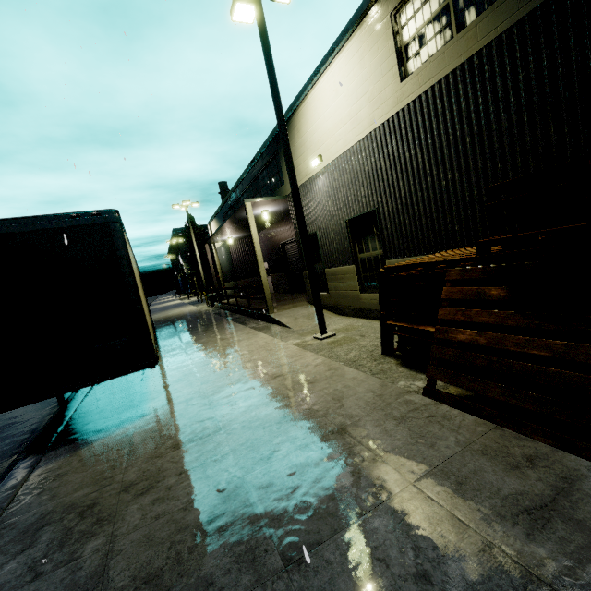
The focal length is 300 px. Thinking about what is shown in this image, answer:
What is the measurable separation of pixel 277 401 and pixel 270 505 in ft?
6.84

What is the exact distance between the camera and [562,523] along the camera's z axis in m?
2.02

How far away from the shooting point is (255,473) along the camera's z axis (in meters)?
3.17

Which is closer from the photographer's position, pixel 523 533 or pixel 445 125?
pixel 523 533

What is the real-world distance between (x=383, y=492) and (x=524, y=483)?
1.12 meters

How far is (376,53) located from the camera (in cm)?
723

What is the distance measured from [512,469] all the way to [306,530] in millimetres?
1827

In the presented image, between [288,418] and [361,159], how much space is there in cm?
742

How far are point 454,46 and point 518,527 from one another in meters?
7.42

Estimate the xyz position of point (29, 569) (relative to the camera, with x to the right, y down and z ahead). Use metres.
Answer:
(-2.30, 2.37, 2.56)

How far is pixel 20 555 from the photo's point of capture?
273 centimetres

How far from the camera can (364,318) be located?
1016 cm

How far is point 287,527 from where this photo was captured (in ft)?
7.98

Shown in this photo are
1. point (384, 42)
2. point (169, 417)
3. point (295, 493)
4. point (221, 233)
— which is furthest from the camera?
point (221, 233)

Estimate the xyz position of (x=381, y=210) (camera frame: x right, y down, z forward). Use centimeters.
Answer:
(242, -239, 827)

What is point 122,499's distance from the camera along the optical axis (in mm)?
3207

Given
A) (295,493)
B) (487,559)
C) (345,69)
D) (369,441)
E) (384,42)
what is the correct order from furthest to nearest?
1. (345,69)
2. (384,42)
3. (369,441)
4. (295,493)
5. (487,559)

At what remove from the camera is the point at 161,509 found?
116 inches

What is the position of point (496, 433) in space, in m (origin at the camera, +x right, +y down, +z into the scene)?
(2.05, 1.41, 3.01)

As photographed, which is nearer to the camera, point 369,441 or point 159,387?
point 369,441

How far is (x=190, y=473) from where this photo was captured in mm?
3404

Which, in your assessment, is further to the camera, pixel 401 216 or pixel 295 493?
pixel 401 216

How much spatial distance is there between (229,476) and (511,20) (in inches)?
308
